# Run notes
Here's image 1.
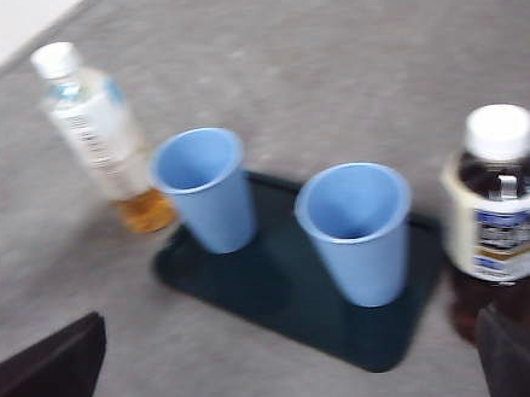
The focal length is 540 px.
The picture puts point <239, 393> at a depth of 45 centimeters.
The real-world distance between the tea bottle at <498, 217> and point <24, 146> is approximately 66 centimeters.
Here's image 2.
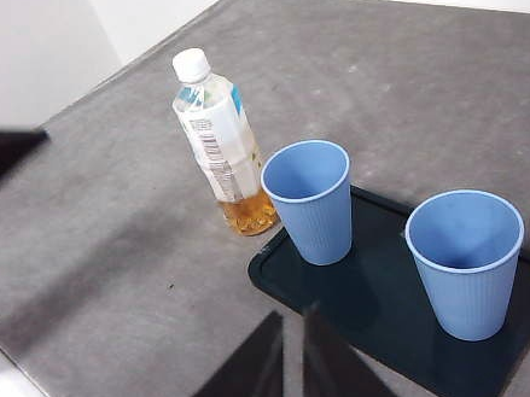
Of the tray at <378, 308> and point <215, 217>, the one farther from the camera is point <215, 217>.
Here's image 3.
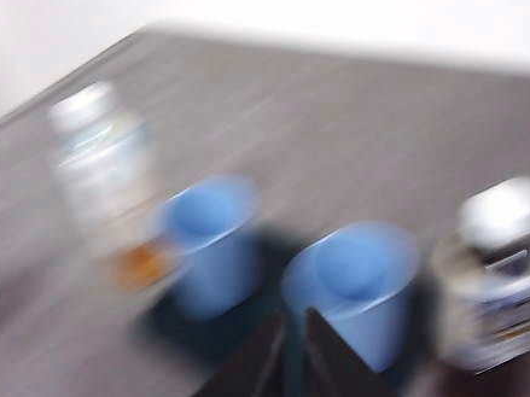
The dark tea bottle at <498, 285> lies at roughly 31 centimeters from the camera.
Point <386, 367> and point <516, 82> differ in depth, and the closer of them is point <386, 367>.
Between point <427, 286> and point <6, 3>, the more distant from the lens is point <6, 3>.
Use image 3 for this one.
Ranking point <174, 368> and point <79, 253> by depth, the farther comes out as point <79, 253>.
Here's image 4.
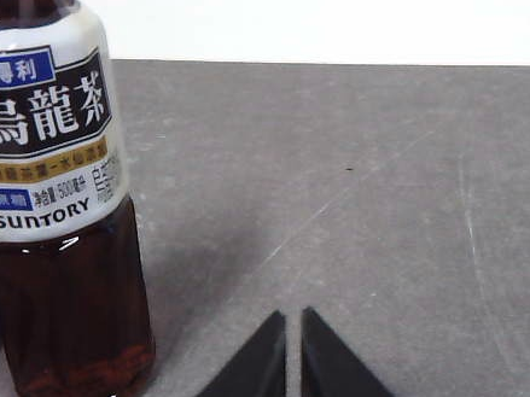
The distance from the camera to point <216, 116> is 55 centimeters.
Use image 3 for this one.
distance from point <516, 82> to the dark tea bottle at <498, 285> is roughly 51 centimeters
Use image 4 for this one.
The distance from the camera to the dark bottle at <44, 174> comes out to 19 centimeters.
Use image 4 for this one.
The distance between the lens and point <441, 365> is 27 centimeters.
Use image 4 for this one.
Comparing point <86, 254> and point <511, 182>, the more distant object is point <511, 182>.
